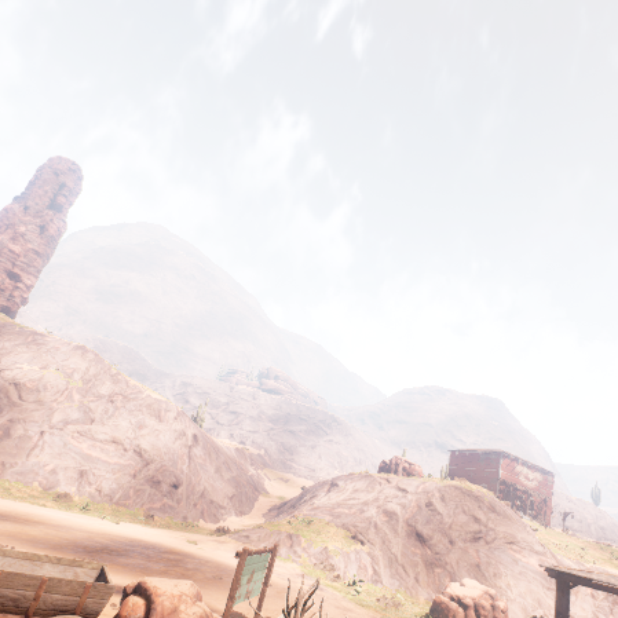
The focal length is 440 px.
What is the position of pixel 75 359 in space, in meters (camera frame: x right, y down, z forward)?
(-22.25, 5.25, 44.34)

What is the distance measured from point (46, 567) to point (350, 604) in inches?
597

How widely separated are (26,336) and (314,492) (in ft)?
109

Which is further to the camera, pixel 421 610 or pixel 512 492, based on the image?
pixel 512 492

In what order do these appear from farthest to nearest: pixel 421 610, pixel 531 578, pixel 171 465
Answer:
pixel 171 465
pixel 531 578
pixel 421 610

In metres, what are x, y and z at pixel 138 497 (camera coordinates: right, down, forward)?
(-12.61, 14.30, 33.08)

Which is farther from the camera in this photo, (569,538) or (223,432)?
(223,432)

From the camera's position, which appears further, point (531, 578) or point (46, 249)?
point (46, 249)

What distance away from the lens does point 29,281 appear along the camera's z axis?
2596 inches

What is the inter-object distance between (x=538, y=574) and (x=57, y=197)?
3013 inches

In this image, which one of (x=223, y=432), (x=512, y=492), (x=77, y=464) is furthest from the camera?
(x=223, y=432)

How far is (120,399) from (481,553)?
32264mm

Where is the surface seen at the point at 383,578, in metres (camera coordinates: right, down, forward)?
(4.69, 16.99, 25.85)

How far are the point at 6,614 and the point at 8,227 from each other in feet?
232

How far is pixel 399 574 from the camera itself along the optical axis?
86.3 feet

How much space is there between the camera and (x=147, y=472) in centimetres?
3526

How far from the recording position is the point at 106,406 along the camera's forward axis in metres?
39.1

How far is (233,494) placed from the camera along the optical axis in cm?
4061

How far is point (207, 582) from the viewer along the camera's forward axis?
54.9ft

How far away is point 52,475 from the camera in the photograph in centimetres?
3180

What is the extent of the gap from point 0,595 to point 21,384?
3627 centimetres

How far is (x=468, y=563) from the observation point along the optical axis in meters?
27.4

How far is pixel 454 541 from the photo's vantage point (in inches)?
1142
